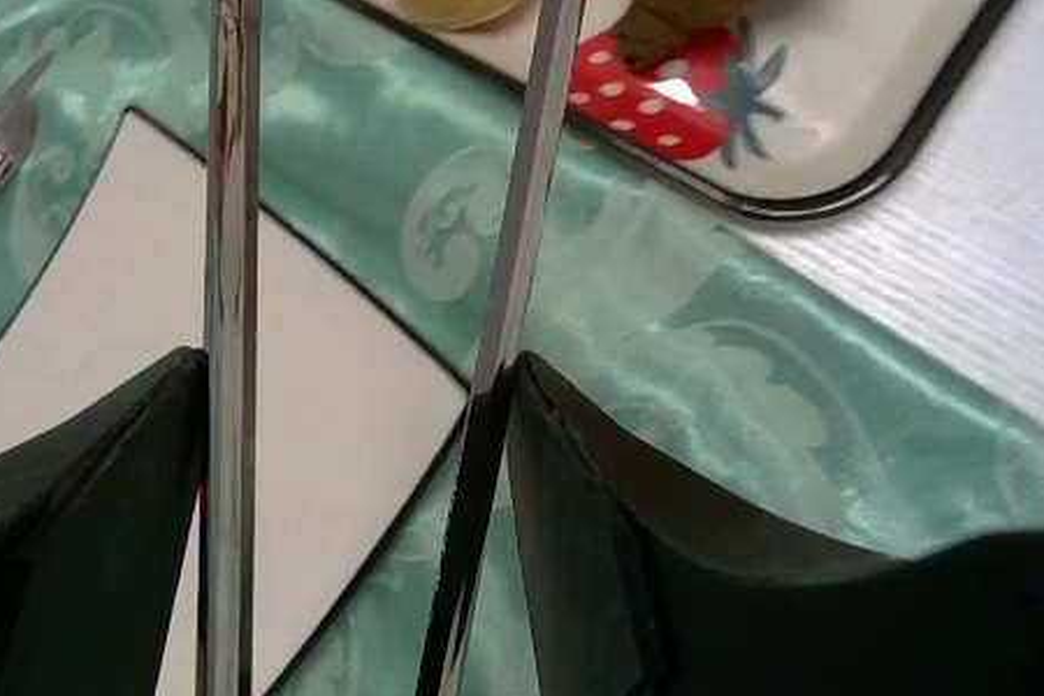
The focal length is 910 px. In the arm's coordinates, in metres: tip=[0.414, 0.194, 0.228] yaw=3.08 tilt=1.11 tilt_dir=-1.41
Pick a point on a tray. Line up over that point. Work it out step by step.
Tray: pixel (854, 54)
Going straight down, the gripper lands at: (604, 403)
Gap right in the picture: about 0.092 m
Gap up in the picture: about 0.119 m
Picture right, in the arm's axes = (cos(yaw), sin(yaw)) = (cos(3.08), sin(3.08)) = (-0.998, 0.062)
Picture up, in the arm's axes = (-sin(yaw), cos(yaw)) = (-0.062, -0.998)
Move = gap right * picture right + gap up * picture up = 0.092 * (-0.998, 0.062) + 0.119 * (-0.062, -0.998) = (-0.099, -0.113) m
New position = tip + move = (0.414, 0.194) + (-0.099, -0.113) = (0.315, 0.081) m
Distance to move = sqrt((-0.099)^2 + (-0.113)^2) = 0.150 m
Already lined up (within 0.02 m)? 0.150 >= 0.02, so no
